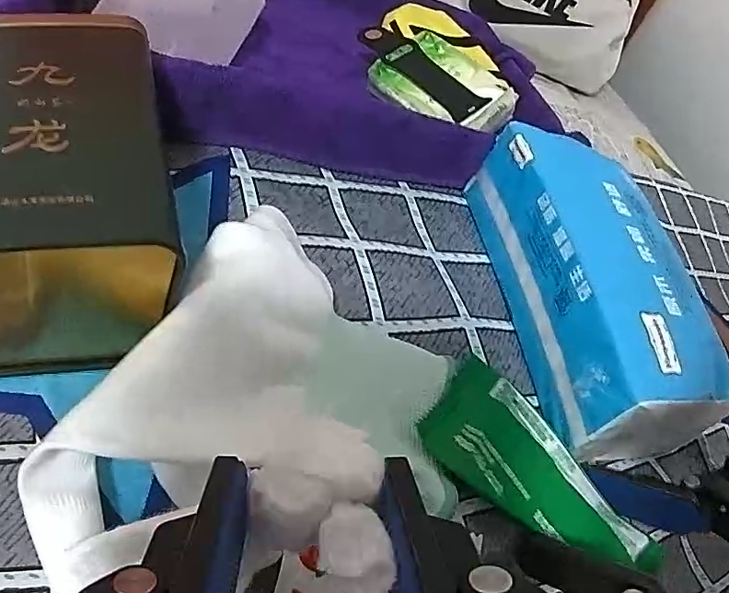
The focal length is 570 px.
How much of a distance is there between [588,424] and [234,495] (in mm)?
153

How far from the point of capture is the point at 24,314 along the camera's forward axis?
0.13m

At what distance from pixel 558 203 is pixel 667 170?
1.238 ft

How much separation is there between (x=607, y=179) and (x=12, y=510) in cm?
28.4

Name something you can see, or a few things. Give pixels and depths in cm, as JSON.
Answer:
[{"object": "small green pack", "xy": [439, 78], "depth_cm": 31.2}, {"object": "dark tin", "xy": [34, 189], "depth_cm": 12.2}, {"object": "white sock", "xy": [227, 336], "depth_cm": 15.4}, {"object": "purple towel", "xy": [319, 97], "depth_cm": 24.2}]

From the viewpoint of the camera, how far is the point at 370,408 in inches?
7.39

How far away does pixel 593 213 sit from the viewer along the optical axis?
23.9cm

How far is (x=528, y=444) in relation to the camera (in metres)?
0.20

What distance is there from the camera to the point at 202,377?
0.479 ft

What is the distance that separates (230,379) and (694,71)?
74.7cm

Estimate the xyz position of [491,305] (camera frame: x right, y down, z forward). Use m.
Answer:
(0.060, 0.004, 0.260)

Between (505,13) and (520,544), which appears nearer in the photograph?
(520,544)

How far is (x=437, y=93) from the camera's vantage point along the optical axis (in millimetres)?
308

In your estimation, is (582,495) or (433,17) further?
(433,17)

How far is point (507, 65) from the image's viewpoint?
38.7 centimetres

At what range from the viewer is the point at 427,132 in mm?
267

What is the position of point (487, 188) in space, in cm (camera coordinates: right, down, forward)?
(6.4, -5.6, 28.4)

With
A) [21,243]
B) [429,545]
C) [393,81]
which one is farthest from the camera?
[393,81]
